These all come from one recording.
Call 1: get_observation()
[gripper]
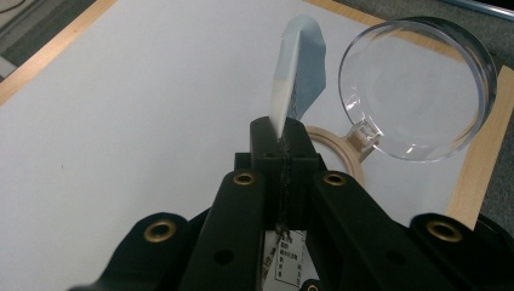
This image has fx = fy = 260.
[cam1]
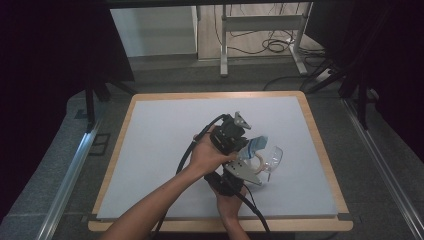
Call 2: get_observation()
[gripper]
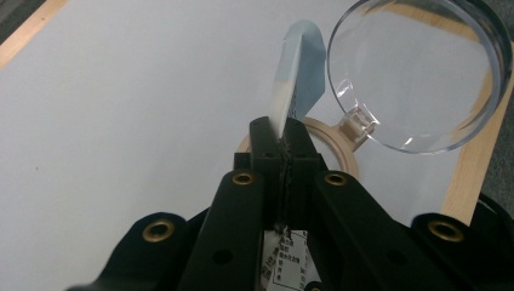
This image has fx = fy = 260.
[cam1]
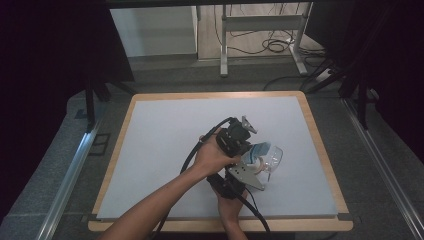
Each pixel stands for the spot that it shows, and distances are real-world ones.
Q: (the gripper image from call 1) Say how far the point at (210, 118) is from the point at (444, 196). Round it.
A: 0.26m
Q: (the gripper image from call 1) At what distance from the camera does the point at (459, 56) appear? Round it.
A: 0.11m
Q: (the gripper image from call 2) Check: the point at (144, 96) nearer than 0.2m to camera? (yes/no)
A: no
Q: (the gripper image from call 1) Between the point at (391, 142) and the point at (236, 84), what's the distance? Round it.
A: 0.21m
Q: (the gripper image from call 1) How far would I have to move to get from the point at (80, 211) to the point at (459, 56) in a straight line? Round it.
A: 0.34m
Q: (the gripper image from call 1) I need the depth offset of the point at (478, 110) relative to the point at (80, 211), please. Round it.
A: -0.16m
